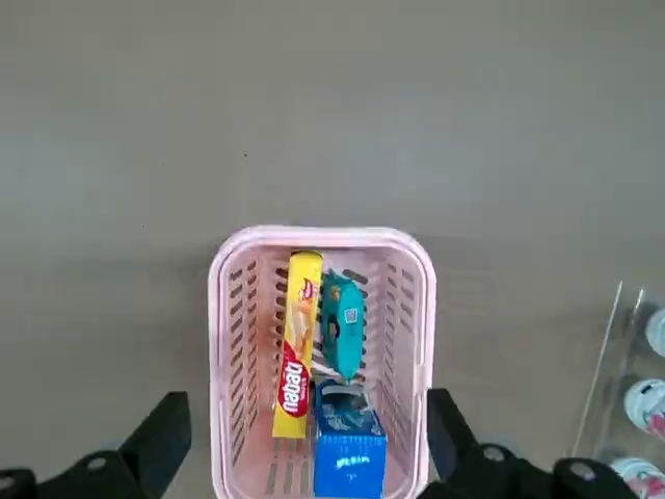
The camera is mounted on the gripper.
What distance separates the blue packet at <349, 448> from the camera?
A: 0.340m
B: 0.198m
A
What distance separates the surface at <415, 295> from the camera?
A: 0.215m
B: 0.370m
B
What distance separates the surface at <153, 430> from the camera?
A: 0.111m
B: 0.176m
A
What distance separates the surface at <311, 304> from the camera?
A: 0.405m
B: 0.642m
A
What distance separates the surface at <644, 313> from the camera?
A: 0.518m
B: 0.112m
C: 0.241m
A
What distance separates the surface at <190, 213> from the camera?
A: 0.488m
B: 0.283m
A
